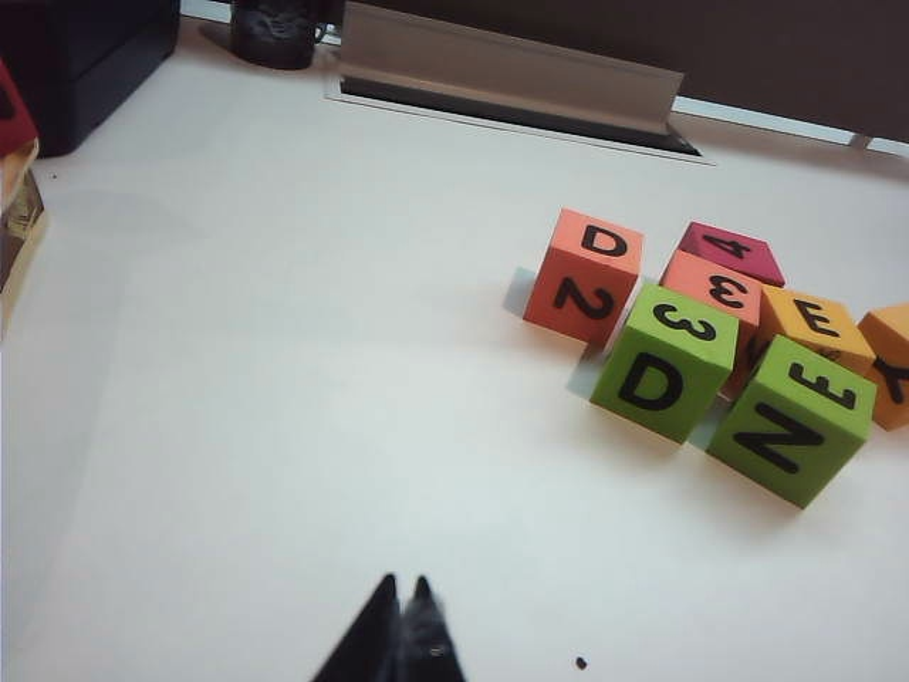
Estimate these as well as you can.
Along where the gripper points, the separation between its tips and the red block at pixel (591, 263) is 253 mm.
The lateral offset of the red block at pixel (591, 263) from the gripper fingertips is 73 mm to the right.
Measured from the fingertips, the pink block at pixel (743, 255) is 352 mm away.
From the fingertips, the distance to the green D-and-E cube at pixel (668, 368) comes to 230 mm.
